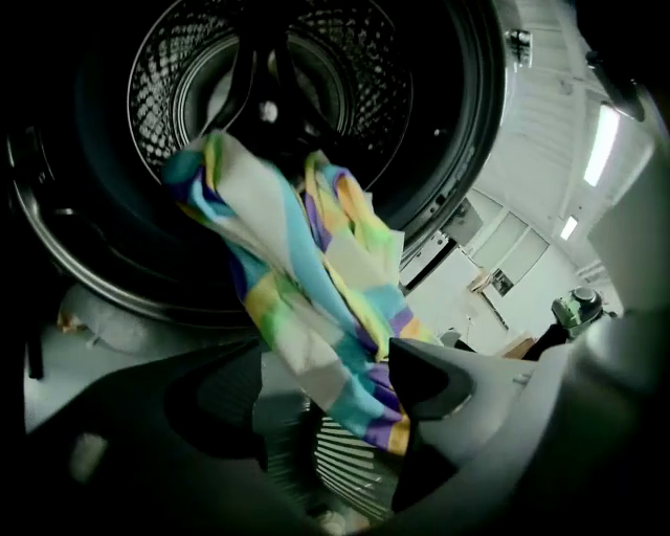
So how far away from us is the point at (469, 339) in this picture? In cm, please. About 150.5 cm from the camera.
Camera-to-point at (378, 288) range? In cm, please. 13.9 cm from the camera.
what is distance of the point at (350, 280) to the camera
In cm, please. About 13.4 cm.
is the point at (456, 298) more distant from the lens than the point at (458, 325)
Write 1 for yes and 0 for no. 1
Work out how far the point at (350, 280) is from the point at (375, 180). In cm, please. I'd say 18.5 cm.
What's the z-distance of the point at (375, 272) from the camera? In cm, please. 13.8 cm from the camera.
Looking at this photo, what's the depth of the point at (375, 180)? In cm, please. Roughly 23.0 cm.
